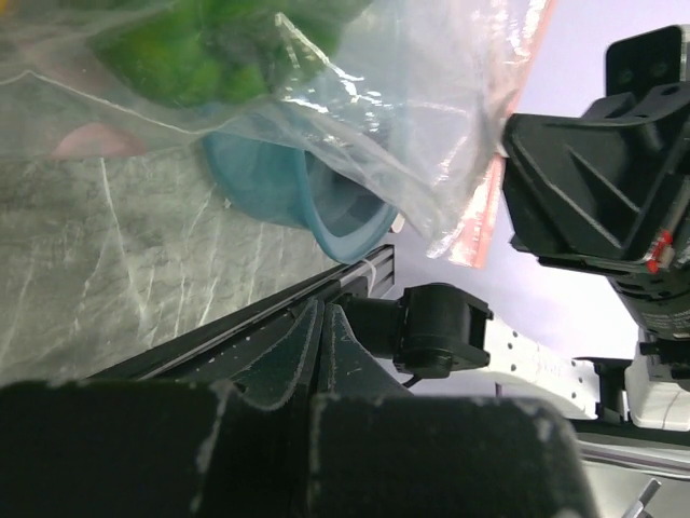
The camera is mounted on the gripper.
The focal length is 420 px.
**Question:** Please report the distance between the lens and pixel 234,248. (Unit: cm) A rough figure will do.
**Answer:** 27 centimeters

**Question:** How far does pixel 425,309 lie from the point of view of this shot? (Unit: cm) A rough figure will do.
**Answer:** 40 centimeters

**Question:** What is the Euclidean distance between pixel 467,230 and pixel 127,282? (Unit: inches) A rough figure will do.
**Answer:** 6 inches

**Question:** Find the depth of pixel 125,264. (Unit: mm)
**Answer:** 192 millimeters

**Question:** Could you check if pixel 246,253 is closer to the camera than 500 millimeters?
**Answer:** yes

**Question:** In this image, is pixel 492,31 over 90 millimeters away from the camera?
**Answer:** yes

